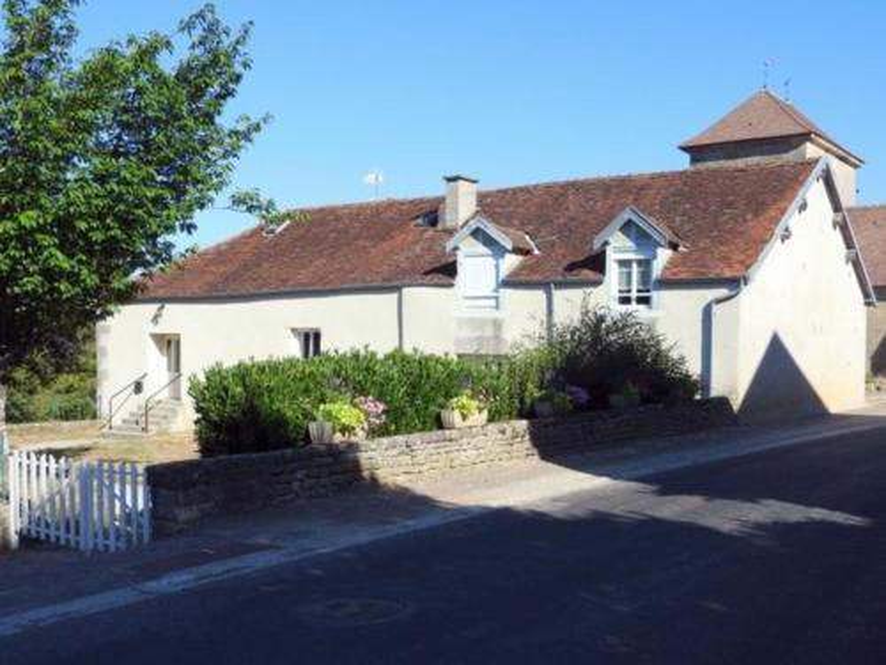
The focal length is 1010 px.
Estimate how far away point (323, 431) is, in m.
12.586
